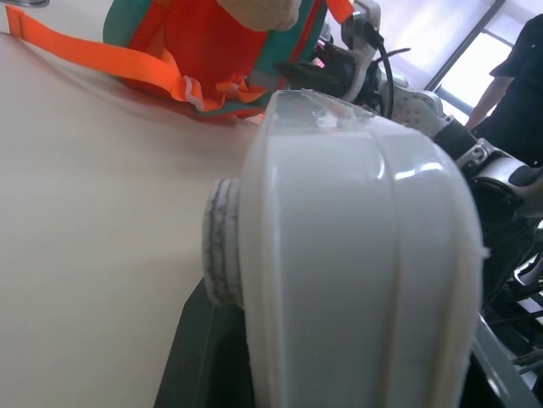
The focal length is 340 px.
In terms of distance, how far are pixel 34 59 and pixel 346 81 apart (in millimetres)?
287

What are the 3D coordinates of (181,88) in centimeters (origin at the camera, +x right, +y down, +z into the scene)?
(-8.4, -11.0, 31.4)

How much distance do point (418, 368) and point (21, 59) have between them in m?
0.324

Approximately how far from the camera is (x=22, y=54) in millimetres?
258

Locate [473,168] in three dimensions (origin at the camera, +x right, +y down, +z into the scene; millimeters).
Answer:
(209, -38, 342)

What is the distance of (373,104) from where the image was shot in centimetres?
37.6

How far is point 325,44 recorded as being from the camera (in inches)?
14.13

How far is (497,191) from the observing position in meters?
0.323

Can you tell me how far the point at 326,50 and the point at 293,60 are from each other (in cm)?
3.9

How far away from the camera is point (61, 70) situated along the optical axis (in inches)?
10.60

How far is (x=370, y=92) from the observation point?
0.372 meters

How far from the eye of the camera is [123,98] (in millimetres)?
286

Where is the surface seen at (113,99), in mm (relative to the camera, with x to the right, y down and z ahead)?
(-132, -89, 277)

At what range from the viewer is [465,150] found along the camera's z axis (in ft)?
1.136

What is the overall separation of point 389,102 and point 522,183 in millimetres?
153

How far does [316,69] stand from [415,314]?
344 mm

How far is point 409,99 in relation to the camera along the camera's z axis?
0.360 m
